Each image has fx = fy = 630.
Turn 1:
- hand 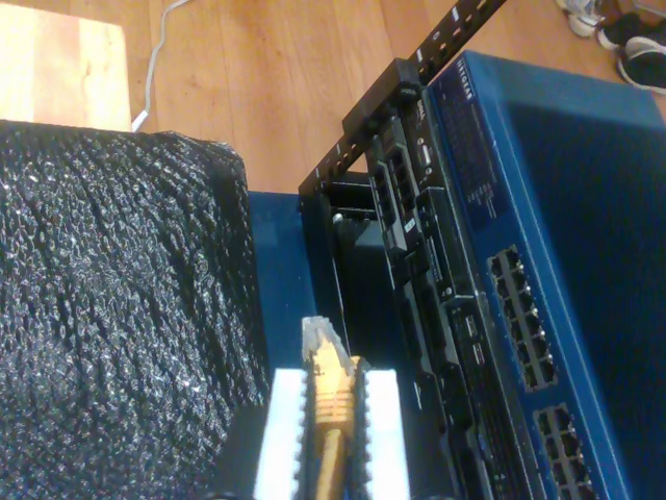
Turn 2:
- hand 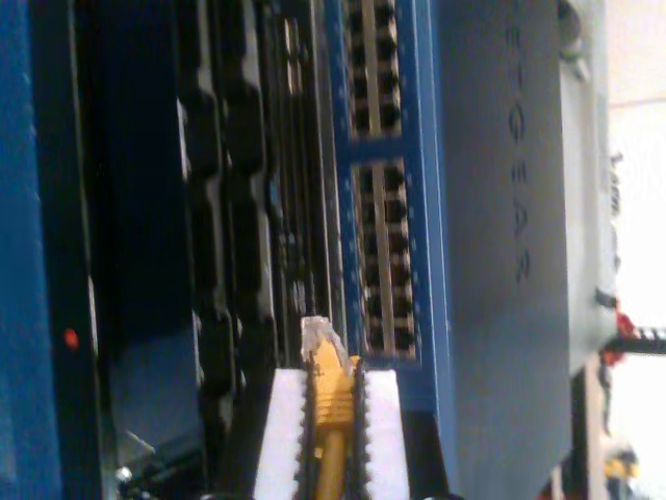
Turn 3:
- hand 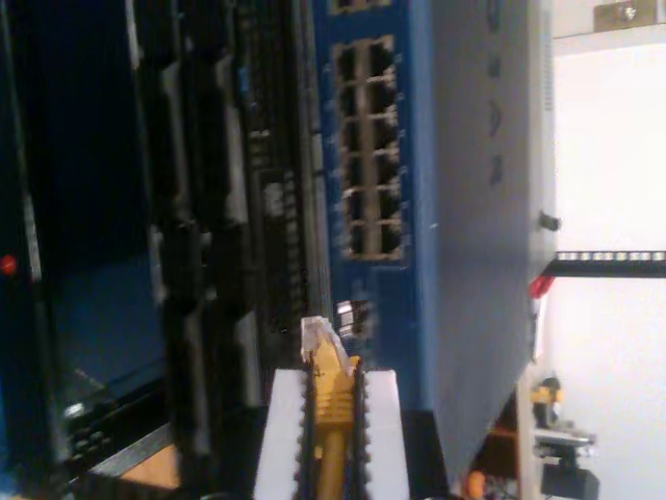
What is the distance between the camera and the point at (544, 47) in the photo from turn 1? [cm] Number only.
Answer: 263.5
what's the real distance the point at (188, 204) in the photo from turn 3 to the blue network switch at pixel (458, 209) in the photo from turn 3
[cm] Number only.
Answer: 12.2
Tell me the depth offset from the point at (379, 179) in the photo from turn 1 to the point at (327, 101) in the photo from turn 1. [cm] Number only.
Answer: 141.7
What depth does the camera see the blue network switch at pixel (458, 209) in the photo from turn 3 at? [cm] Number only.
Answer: 29.0
